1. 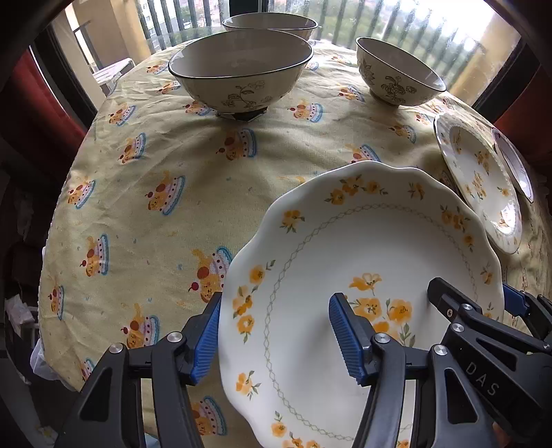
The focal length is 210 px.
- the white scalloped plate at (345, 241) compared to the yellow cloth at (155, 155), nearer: The white scalloped plate.
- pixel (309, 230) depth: 13 cm.
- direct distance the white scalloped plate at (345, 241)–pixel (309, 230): 3 cm.
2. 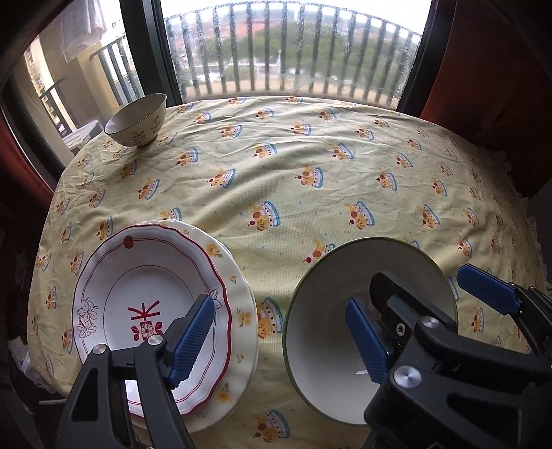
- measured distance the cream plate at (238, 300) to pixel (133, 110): 42 cm.
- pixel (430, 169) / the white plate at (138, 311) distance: 49 cm.
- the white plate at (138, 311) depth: 17 cm.
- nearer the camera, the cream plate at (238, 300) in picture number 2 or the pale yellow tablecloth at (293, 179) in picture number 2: The cream plate.
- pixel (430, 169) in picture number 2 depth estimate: 30 cm.
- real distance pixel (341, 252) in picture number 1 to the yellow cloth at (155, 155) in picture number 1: 19 cm.
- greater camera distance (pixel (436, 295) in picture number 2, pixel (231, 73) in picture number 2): Pixel (231, 73) in picture number 2.
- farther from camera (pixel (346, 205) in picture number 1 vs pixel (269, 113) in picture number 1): Pixel (269, 113) in picture number 1.
